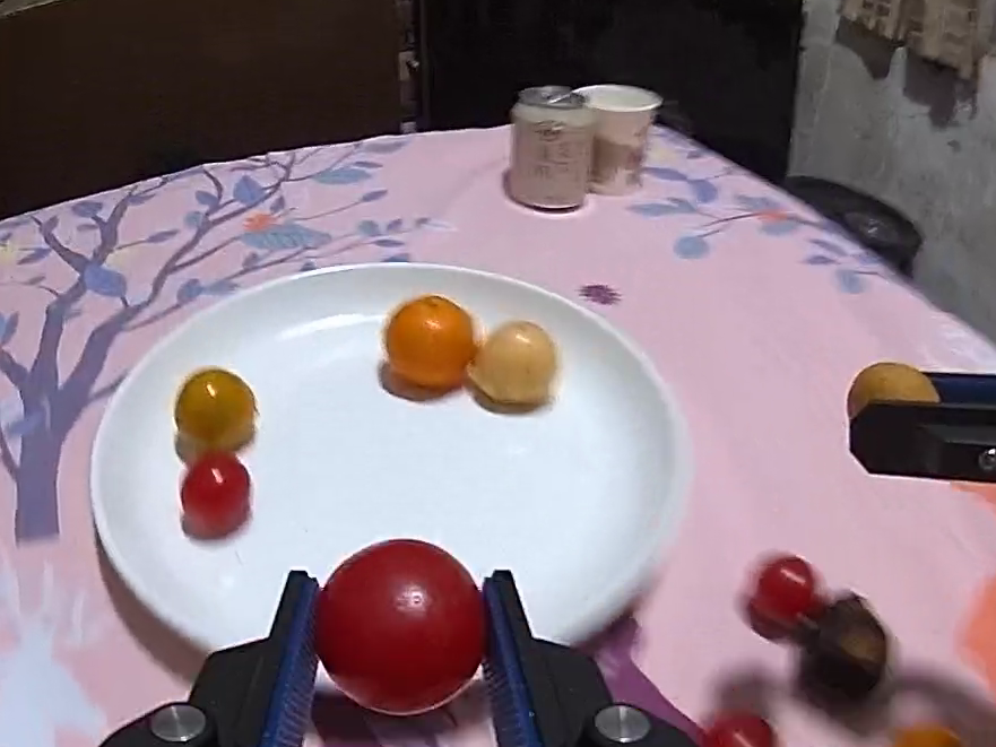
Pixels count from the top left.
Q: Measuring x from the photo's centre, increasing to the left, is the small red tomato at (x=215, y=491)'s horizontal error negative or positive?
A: Positive
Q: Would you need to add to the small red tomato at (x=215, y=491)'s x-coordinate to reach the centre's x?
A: Yes
